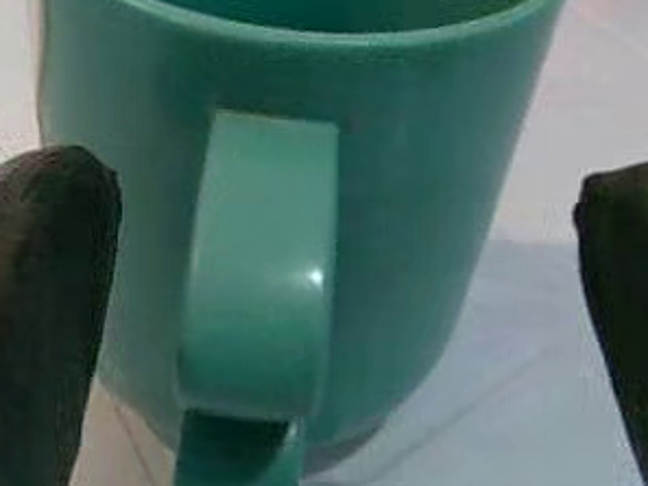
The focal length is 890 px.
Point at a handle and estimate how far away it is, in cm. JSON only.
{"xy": [256, 321], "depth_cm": 8.5}
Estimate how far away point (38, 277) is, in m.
0.074
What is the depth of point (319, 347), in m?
0.086
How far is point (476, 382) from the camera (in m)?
0.181
